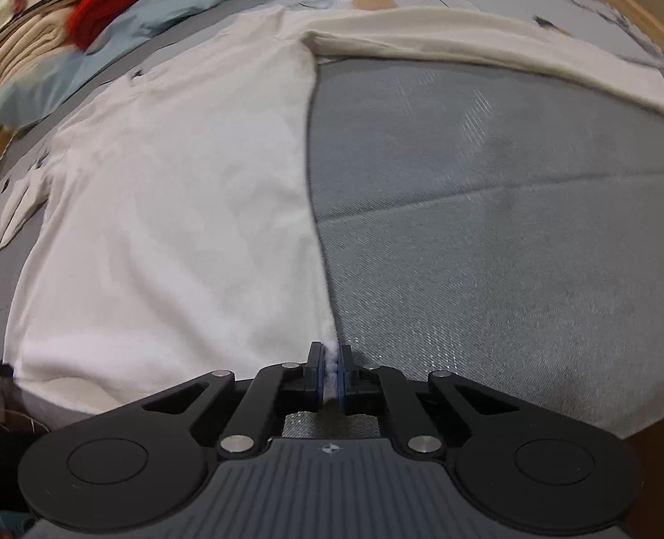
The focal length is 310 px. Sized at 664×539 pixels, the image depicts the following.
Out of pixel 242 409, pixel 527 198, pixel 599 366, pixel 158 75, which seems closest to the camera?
pixel 242 409

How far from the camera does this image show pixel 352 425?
143 millimetres

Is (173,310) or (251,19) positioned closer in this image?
(173,310)

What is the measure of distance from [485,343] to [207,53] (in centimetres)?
49.6

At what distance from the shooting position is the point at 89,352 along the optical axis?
213mm

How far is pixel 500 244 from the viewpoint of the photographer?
0.593 ft

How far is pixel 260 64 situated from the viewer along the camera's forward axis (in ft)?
1.042

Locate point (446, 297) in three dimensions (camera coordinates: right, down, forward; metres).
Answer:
(0.066, 0.016, 0.177)

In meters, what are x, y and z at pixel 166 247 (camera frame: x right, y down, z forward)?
(-0.135, -0.019, 0.237)

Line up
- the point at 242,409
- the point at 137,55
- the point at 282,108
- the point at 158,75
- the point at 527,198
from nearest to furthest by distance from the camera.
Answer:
1. the point at 242,409
2. the point at 527,198
3. the point at 282,108
4. the point at 158,75
5. the point at 137,55

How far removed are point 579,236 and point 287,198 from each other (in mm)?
209

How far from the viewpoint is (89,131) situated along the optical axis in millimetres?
383

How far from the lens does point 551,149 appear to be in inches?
7.78

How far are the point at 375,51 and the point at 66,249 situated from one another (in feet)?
1.373

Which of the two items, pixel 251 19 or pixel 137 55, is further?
pixel 137 55

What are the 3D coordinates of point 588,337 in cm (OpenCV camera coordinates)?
(15.4, 4.0, 14.4)

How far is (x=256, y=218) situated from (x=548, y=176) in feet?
0.718

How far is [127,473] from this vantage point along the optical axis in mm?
41

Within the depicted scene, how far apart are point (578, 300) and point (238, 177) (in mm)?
265

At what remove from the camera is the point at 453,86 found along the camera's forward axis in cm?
24.4

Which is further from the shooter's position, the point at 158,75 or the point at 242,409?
the point at 158,75

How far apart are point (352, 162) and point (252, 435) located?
0.684 feet

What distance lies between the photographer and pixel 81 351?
21.6cm
